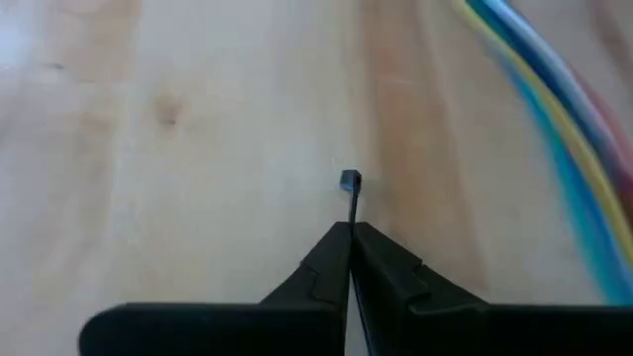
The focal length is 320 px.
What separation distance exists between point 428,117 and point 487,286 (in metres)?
0.064

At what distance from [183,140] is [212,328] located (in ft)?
0.319

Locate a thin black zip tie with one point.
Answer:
(352, 198)

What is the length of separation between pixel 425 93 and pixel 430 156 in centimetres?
2.8

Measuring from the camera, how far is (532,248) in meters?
0.108

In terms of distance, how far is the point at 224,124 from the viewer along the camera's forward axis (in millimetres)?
121

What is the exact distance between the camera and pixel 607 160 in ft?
0.389

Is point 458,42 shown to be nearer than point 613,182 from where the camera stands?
No

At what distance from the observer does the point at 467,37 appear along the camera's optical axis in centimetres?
13.8

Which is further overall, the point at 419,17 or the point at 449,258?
the point at 419,17

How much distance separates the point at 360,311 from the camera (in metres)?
0.092

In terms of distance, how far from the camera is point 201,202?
0.111 m

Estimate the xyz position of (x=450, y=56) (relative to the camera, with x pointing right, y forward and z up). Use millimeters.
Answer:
(55, 134, 52)

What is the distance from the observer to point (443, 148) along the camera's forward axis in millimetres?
120

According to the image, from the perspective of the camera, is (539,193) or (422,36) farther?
(422,36)

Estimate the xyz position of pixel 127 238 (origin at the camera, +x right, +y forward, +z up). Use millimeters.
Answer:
(-64, 106, -19)

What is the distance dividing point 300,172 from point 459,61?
0.083 m

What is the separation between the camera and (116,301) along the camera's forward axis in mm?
100
